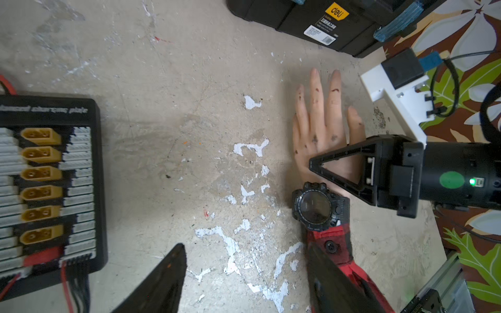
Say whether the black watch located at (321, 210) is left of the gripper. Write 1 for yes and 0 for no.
0
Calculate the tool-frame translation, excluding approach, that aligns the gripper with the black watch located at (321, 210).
right 89 millimeters, then down 68 millimeters
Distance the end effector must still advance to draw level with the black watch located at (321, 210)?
102 millimeters
